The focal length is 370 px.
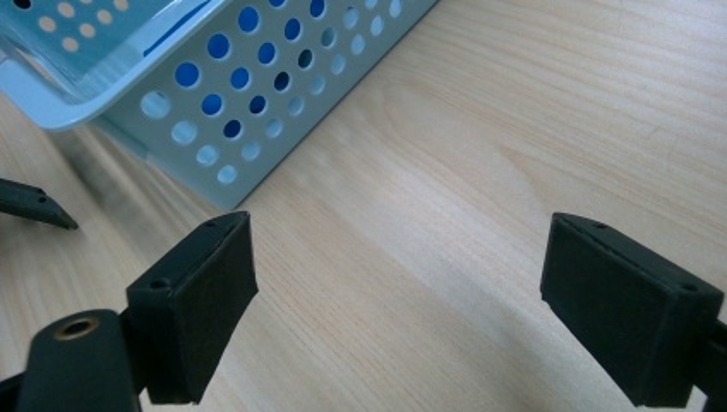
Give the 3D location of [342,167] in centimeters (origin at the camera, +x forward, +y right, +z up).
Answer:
(18.1, -1.0, 1.9)

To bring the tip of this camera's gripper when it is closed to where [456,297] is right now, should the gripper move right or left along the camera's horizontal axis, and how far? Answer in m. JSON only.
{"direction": "right", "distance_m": 0.027}

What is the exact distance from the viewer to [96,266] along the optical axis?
7.44 inches

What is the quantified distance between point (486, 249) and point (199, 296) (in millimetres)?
112

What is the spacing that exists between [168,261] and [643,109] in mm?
188

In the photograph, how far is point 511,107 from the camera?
0.573 feet

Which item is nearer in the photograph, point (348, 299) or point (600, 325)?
point (600, 325)

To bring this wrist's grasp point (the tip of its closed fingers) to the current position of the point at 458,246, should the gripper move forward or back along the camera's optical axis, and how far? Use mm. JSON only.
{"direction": "forward", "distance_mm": 39}

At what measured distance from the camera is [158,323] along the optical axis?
0.205 ft

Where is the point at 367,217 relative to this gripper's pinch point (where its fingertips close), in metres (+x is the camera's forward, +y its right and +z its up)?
(0.054, -0.007, 0.001)

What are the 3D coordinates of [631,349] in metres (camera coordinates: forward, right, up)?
(0.069, 0.050, -0.027)

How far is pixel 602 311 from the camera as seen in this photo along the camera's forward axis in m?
0.076

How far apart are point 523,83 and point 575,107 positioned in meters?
0.026

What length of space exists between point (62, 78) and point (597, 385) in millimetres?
273

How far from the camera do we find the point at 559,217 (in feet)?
0.291

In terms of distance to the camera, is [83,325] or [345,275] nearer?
[83,325]

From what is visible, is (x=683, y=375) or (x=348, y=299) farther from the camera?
(x=348, y=299)

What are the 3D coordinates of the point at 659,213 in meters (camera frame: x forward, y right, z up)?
(0.139, 0.111, -0.003)

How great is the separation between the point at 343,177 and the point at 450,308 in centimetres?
7.7

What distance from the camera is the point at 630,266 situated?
0.069 metres

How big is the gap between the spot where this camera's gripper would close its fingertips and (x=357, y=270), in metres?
0.050

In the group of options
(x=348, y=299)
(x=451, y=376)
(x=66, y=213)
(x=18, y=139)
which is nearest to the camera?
(x=451, y=376)

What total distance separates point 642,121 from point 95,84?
328mm

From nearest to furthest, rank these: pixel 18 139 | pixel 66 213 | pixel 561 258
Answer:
pixel 561 258 < pixel 66 213 < pixel 18 139

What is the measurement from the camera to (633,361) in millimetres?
69

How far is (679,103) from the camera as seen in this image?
15.6 centimetres

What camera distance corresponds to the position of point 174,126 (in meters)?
0.133
